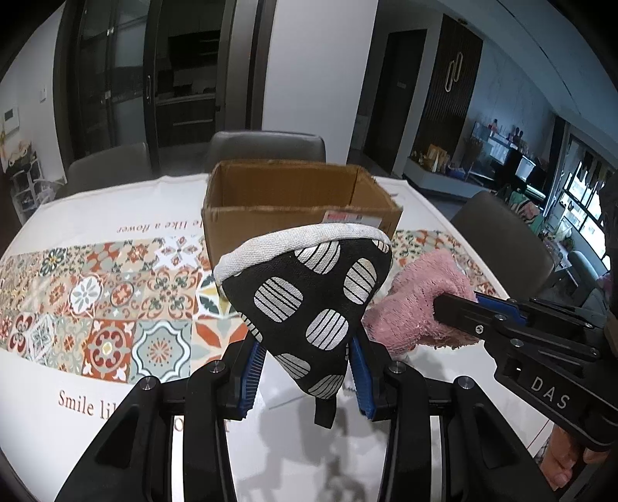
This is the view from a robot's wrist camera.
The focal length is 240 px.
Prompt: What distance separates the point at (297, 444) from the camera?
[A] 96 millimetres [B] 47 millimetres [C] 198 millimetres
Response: [C]

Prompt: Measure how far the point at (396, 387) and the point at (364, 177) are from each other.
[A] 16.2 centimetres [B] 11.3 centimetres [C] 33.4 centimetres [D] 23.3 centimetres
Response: [C]

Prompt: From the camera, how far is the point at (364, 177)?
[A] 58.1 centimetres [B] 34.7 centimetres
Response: [B]

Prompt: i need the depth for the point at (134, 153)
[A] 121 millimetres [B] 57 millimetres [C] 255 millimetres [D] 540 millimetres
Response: [D]

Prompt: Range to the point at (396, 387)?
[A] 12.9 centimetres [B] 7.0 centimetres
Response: [B]

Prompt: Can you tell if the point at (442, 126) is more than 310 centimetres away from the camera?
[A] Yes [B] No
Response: [B]

